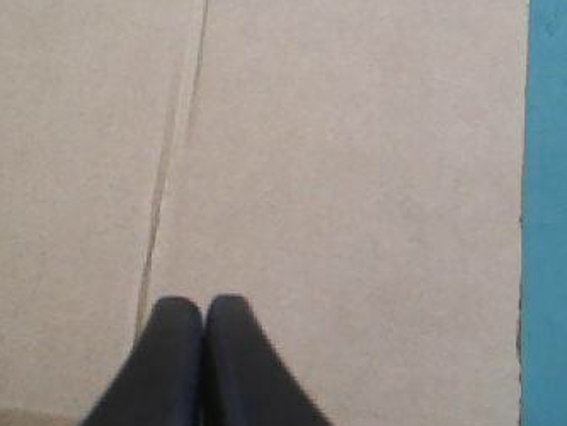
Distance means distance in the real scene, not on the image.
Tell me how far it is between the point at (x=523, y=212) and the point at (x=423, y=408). 0.060 m
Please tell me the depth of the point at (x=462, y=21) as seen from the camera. 0.256 m
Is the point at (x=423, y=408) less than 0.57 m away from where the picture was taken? yes
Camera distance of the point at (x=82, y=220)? 0.236 m
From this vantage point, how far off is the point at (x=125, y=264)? 0.234 m
